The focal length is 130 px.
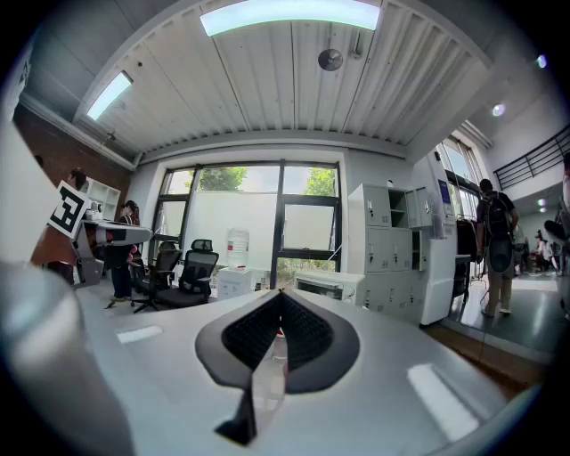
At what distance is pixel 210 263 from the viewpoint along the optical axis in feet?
5.405

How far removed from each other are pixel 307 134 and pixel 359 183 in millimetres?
1017

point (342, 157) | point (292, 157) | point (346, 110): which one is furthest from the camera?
point (292, 157)

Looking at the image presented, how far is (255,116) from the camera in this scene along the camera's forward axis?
155.1cm

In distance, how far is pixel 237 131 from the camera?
1.825 metres

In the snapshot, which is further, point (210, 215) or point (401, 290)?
point (210, 215)

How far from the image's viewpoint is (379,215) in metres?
1.164

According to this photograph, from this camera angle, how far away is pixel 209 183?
2.231 m

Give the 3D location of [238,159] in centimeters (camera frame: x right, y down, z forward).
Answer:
(-76.2, -112.4, 213.8)

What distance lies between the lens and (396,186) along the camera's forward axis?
5.336ft

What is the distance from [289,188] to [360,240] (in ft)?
4.249

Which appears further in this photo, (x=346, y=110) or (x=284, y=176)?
(x=284, y=176)

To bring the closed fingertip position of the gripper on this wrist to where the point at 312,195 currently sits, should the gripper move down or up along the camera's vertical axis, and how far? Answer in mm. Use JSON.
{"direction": "up", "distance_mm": 495}

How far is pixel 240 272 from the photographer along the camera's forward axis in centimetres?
132.5

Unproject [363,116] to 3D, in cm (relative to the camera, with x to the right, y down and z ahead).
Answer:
(106.9, -143.0, 132.7)

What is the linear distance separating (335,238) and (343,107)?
1741 millimetres

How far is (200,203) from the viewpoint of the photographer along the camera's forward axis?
2175 millimetres

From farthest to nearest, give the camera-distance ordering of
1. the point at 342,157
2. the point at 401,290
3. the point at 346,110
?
the point at 342,157
the point at 346,110
the point at 401,290

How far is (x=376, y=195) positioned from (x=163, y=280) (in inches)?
103.33

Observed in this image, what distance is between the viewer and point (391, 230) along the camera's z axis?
1.130m

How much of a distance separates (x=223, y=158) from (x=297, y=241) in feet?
6.178

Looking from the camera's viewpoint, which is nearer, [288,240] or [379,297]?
[379,297]

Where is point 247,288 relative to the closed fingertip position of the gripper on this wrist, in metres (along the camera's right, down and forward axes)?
(-0.383, 0.647, 1.282)

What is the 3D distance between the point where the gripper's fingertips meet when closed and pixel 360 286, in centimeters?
77.5

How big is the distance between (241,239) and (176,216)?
5.843ft

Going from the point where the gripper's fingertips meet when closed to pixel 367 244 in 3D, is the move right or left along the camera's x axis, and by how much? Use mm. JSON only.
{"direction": "right", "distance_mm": 801}

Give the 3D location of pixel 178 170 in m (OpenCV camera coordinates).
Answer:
(-2.207, -1.157, 2.341)
